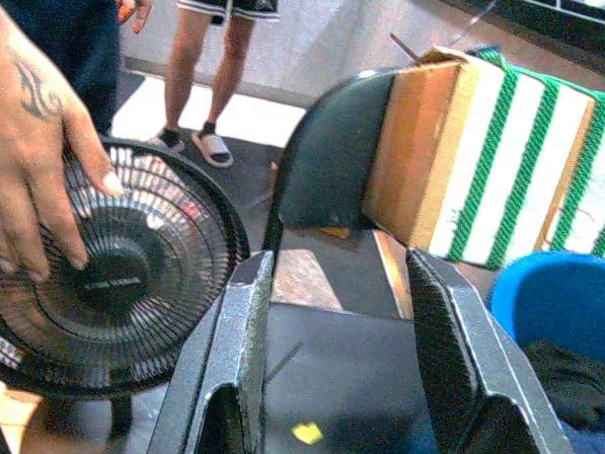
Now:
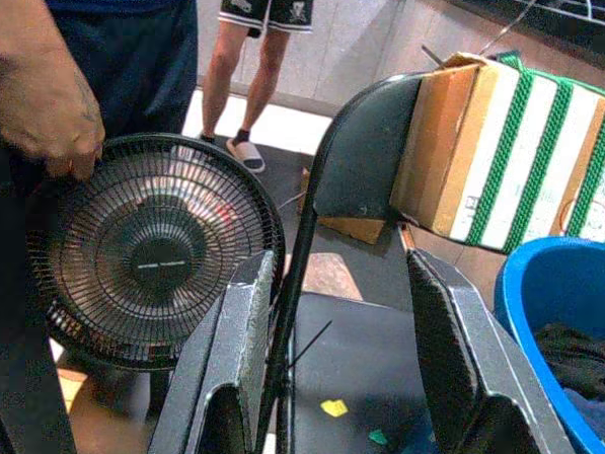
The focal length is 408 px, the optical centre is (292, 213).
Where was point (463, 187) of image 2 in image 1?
[443, 199]
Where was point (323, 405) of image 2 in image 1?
[295, 431]
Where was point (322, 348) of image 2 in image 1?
[293, 365]
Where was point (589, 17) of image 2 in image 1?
[558, 7]
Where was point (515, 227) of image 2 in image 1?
[499, 241]
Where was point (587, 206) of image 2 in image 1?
[572, 215]
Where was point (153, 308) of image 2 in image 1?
[105, 331]
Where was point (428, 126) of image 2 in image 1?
[403, 128]
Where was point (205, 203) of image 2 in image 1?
[160, 213]
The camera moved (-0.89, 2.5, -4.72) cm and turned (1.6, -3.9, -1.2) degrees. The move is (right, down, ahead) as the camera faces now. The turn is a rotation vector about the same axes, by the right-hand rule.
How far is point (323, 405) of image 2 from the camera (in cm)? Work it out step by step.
In image 1: (295, 431)
Lens distortion: small
Without the rotation = (295, 431) rotated by (-1.6, 3.9, 1.2) degrees = (318, 447)
Parallax in y = 447 - 405 = 42 px
Pixels from centre = 447 - 213 = 234 px
Depth = (focal length * move down - pixels from centre * move ahead) / parallax = (408 * 2.5 - 234 * (-4.72)) / 42 = (1020 - (-1104.48)) / 42 = 2124.48 / 42 = 50.6 cm
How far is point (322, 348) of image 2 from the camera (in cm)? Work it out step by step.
In image 1: (293, 365)
Lens distortion: small
Without the rotation = (293, 365) rotated by (-1.6, 3.9, 1.2) degrees = (318, 379)
Parallax in y = 379 - 348 = 31 px
Pixels from centre = 379 - 213 = 166 px
Depth = (focal length * move down - pixels from centre * move ahead) / parallax = (408 * 2.5 - 166 * (-4.72)) / 31 = (1020 - (-783.52)) / 31 = 1803.52 / 31 = 58.2 cm
